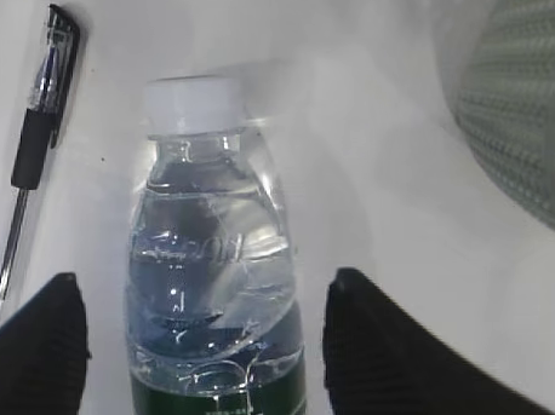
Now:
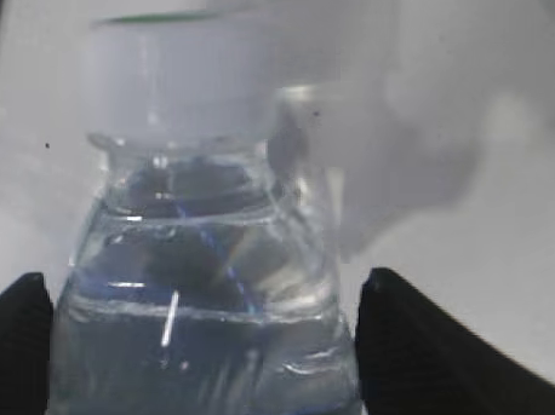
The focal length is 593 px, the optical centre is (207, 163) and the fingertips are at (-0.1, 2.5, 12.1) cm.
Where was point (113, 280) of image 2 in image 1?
[158, 232]
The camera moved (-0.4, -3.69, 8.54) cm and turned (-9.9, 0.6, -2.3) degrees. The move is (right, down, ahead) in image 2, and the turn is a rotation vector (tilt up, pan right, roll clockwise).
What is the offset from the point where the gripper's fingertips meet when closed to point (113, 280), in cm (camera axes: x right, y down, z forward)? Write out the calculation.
Same point in image 1: (158, 232)
Lens distortion: small
With the camera's turn undone = (158, 232) rotated by (9.9, -0.6, 2.3) degrees = (151, 127)
Disparity in y = 127 - 280 = -153 px
Pixels from centre = 127 - 163 = -36 px
Depth = (focal length * move down - pixels from centre * move ahead) / disparity = (593 * (-3.69) - (-36) * 8.54) / (-153) = (-2188.17 - (-307.44)) / (-153) = -1880.73 / (-153) = 12.3 cm
Right of the camera = (x - centre x) * depth / focal length = (113 - 207) * 12.3 / 593 = -1.9 cm
Down from the camera = (y - centre y) * depth / focal length = (280 - 163) * 12.3 / 593 = 2.4 cm
From the fingertips = (right, down, depth) - fingertips = (-1.9, 2.4, 12.3) - (-0.1, 2.5, 12.1) = (-1.8, -0.1, 0.2) cm
Is that point where the fingertips would close? yes
